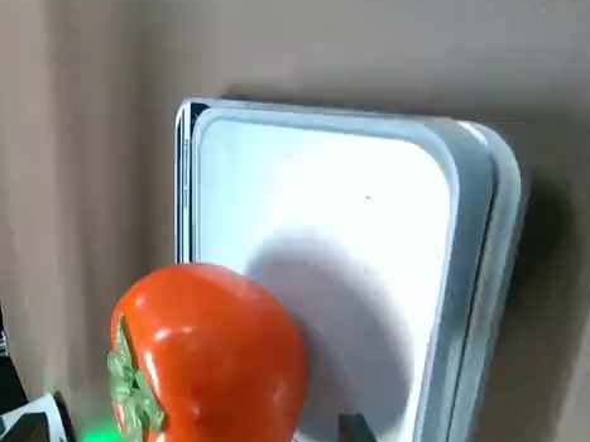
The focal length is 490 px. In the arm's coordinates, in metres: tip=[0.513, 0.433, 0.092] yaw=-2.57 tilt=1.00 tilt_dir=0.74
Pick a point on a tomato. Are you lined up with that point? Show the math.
Tomato: at (209, 376)
Spot straight below the gripper: (235, 403)
Error right in the image ≈ -0.006 m
Error up in the image ≈ 0.010 m
Image right, in the arm's axes = (cos(yaw), sin(yaw)) = (cos(-2.57), sin(-2.57)) = (-0.841, -0.541)
Image up, in the arm's axes = (-sin(yaw), cos(yaw)) = (0.541, -0.841)
Move = error right × image right + error up × image up = -0.006 × (-0.841, -0.541) + 0.010 × (0.541, -0.841) = (0.010, -0.005) m
Goal = tip + move = (0.513, 0.433) + (0.010, -0.005) = (0.523, 0.428) m
Length of the move = √(0.010² + (-0.005)²) = 0.011 m
Lined up (within 0.02 m)? 0.011 < 0.02, so yes
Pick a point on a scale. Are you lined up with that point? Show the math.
Scale: at (348, 232)
Spot straight below the gripper: (235, 403)
Error right in the image ≈ 0.003 m
Error up in the image ≈ 0.053 m
Image right, in the arm's axes = (cos(yaw), sin(yaw)) = (cos(-2.57), sin(-2.57)) = (-0.841, -0.541)
Image up, in the arm's axes = (-sin(yaw), cos(yaw)) = (0.541, -0.841)
Move = error right × image right + error up × image up = 0.003 × (-0.841, -0.541) + 0.053 × (0.541, -0.841) = (0.026, -0.046) m
Goal = tip + move = (0.513, 0.433) + (0.026, -0.046) = (0.539, 0.387) m
Length of the move = √(0.026² + (-0.046)²) = 0.053 m
Lined up (within 0.02 m)? 0.053 ≥ 0.02, so no
